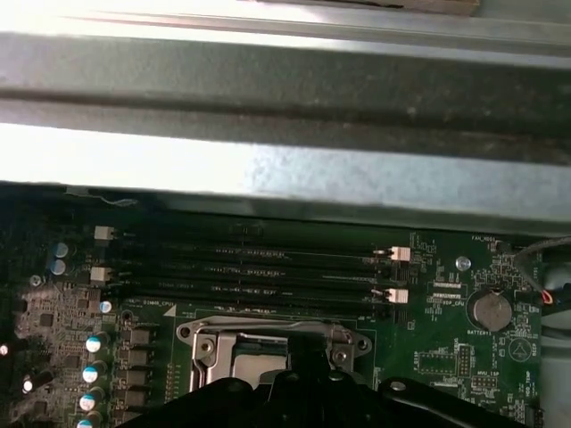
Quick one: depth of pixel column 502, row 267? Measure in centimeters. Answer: 19.0 centimeters
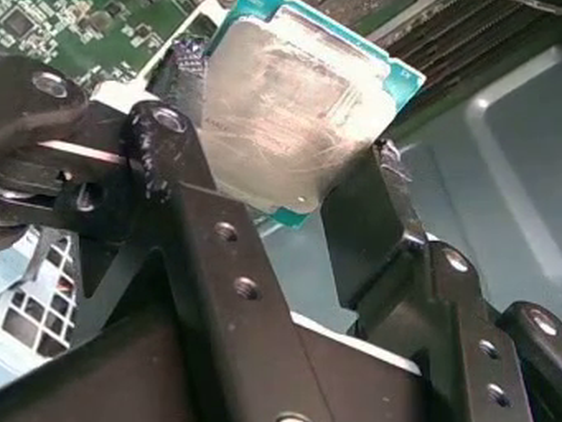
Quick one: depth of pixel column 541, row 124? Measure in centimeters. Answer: 28.6 centimeters
